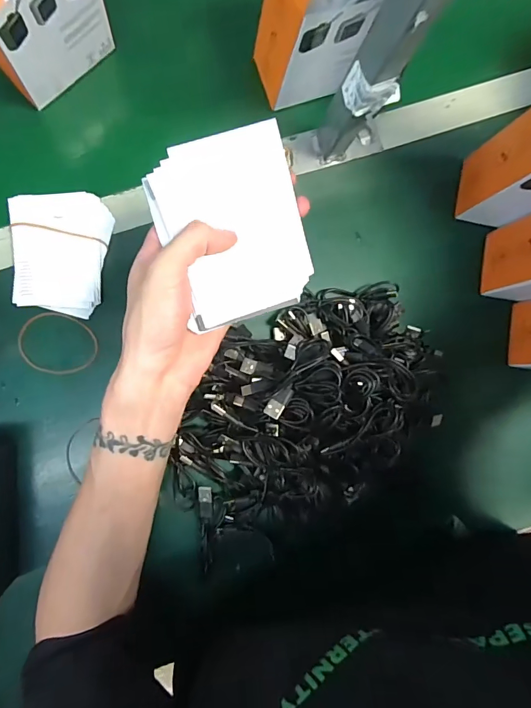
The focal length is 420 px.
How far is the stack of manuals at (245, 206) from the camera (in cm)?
27.1
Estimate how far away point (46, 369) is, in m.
0.40
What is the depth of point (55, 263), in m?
0.39
